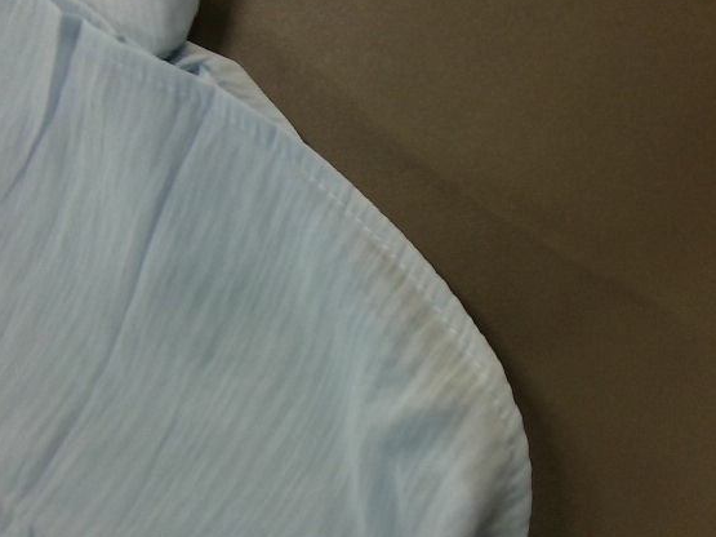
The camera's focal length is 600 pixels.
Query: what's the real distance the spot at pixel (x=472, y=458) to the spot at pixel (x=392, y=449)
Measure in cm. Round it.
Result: 2 centimeters
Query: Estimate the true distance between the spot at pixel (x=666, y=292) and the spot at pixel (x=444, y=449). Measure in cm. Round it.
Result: 7 centimeters
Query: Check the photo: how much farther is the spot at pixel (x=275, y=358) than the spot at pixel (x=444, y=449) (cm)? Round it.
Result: 4 centimeters
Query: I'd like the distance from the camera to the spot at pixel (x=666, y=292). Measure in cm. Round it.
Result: 16 centimeters
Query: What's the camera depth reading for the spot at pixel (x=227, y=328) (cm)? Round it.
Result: 19 centimeters
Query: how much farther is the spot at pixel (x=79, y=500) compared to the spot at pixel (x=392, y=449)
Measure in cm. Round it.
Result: 4 centimeters
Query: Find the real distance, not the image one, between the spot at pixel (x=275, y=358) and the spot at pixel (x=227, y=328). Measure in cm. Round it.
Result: 2 centimeters
